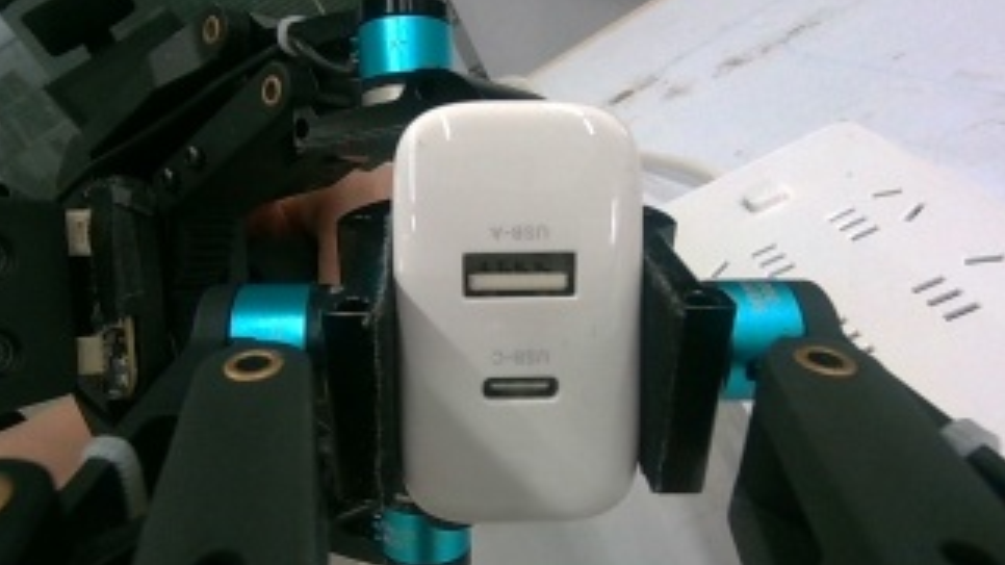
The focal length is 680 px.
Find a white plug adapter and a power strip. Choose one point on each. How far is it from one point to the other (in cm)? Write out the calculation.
White plug adapter: at (516, 207), depth ≈ 9.0 cm
Power strip: at (969, 294), depth ≈ 16.5 cm
Gap in the image plane ≈ 12.0 cm
Depth gap = 16.5 − 9.0 = 7.5 cm
Straight-line distance = √(gap in the image plane² + depth gap²) = √(12.0² + 7.5²) = 14.2 cm
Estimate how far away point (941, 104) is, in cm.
27.5
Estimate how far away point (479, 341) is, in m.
0.092
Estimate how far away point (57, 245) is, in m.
0.147
